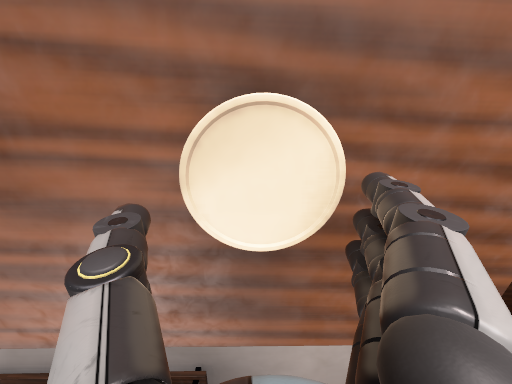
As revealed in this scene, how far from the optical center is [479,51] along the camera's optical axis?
0.589 feet

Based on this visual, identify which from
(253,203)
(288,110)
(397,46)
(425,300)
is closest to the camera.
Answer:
(425,300)

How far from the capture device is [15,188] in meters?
0.218

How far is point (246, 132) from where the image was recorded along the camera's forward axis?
135mm

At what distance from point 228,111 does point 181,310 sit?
0.983 ft

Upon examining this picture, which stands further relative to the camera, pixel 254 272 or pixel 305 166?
pixel 254 272

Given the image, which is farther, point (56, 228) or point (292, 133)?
point (56, 228)

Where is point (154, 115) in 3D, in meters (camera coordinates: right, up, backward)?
(-0.099, 0.074, -0.193)

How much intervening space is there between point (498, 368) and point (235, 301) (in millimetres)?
300

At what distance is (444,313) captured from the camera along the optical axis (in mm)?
43

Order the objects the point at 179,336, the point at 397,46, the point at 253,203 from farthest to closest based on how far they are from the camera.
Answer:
the point at 179,336 → the point at 397,46 → the point at 253,203

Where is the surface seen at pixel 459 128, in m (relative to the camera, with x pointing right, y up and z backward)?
(0.210, 0.066, -0.205)

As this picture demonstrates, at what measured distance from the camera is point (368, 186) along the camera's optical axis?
5.43 inches

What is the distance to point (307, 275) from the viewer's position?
0.909 ft

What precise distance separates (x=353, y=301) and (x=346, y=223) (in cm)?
14.1

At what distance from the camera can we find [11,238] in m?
0.242

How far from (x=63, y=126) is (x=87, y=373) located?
23.2 centimetres

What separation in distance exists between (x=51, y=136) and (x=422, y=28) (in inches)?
14.14

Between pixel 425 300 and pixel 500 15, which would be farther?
pixel 500 15

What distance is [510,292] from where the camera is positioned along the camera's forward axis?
1.319 meters

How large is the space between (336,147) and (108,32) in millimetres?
210

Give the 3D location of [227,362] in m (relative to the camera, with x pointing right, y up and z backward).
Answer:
(-0.242, -1.449, -1.690)

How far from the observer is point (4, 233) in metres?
0.239
